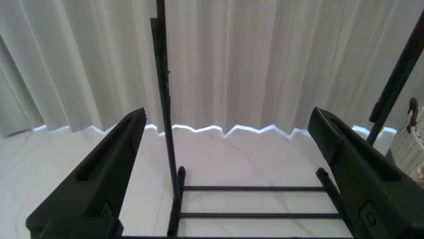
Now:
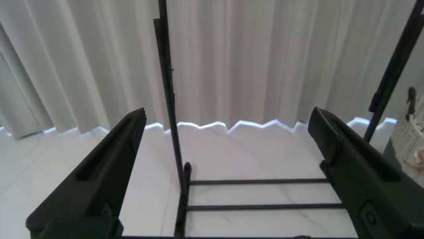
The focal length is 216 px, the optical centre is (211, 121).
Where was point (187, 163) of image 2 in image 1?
[182, 167]
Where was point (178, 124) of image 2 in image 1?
[173, 126]
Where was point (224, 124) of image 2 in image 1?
[220, 128]
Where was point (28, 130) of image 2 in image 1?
[16, 128]
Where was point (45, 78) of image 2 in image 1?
[36, 74]
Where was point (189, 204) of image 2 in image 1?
[183, 210]
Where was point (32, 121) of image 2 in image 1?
[21, 118]
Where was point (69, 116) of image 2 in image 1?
[60, 114]
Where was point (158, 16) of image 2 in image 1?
[155, 16]
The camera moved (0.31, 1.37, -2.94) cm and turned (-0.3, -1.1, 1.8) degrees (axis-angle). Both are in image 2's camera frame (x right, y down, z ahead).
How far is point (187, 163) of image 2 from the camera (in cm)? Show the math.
Same point in image 1: (182, 167)
Lens distortion: small
Corrected for the turn = (182, 167) rotated by (0.3, 1.1, -1.8) degrees = (188, 167)
Parallax in y = 167 − 163 = 4 px, too small to triangulate
Depth by eye ≈ 114.0 cm
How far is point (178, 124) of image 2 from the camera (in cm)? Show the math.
Same point in image 1: (173, 126)
Lens distortion: small
Corrected for the turn = (173, 126) rotated by (0.3, 1.1, -1.8) degrees = (177, 126)
Parallax in y = 126 − 124 = 2 px, too small to triangulate
Depth by eye ≈ 147.2 cm
